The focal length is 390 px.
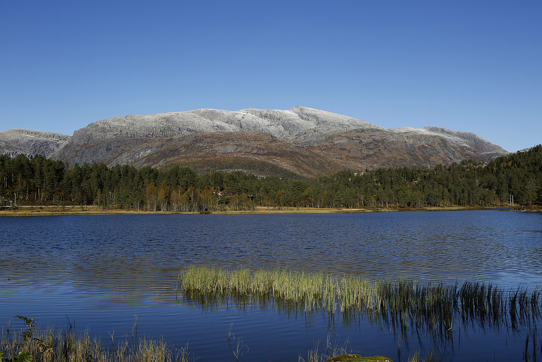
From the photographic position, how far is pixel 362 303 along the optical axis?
18.6 metres

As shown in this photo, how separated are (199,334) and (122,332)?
298 cm

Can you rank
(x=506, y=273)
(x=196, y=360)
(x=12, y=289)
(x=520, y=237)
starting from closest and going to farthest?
(x=196, y=360) → (x=12, y=289) → (x=506, y=273) → (x=520, y=237)

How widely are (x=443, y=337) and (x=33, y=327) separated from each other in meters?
14.2

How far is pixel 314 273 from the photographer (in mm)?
27688

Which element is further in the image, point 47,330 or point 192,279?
point 192,279

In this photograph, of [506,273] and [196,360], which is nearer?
[196,360]

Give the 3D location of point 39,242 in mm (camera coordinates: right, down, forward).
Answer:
(-30663, 8137, 51875)

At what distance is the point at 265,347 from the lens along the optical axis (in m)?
13.4

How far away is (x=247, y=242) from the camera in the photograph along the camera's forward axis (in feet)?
176

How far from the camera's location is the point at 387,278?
84.0 feet

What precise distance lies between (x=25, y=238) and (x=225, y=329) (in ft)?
177

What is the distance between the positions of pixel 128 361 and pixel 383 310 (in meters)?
11.3

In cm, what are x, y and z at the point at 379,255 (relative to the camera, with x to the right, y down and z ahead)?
(1085, 743, 3922)

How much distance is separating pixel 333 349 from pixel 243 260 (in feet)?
76.2

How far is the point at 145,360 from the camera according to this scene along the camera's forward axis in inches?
457

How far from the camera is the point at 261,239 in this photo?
58.9m

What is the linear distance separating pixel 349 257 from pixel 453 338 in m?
22.9

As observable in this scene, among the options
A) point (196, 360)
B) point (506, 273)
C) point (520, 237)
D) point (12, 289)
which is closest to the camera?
point (196, 360)

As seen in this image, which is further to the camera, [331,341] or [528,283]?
[528,283]

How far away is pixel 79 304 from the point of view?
19.3 meters

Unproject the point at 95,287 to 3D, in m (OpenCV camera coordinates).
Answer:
(-10.54, 6.37, 23.45)

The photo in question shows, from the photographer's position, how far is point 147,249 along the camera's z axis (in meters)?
44.3
